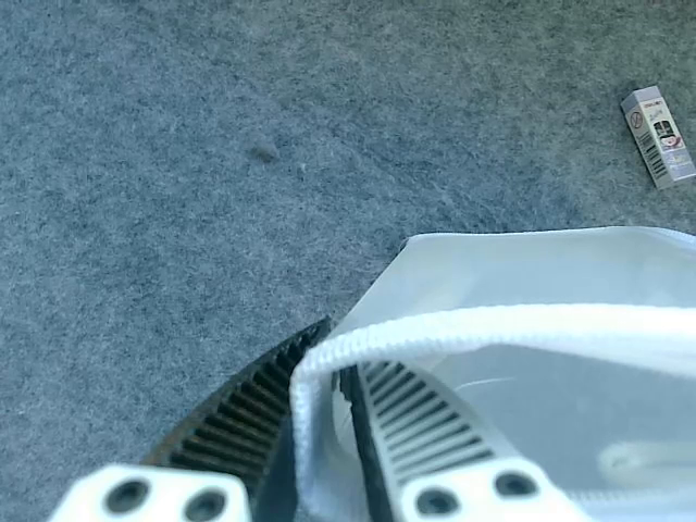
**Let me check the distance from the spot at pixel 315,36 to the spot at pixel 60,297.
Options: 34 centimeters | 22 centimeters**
22 centimeters

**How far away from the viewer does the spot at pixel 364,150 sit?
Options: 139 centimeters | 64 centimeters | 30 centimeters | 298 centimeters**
30 centimeters

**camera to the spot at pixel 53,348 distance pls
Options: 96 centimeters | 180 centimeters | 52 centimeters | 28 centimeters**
28 centimeters

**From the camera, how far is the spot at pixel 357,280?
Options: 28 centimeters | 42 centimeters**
28 centimeters

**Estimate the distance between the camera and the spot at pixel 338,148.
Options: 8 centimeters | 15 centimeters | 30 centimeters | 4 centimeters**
30 centimeters

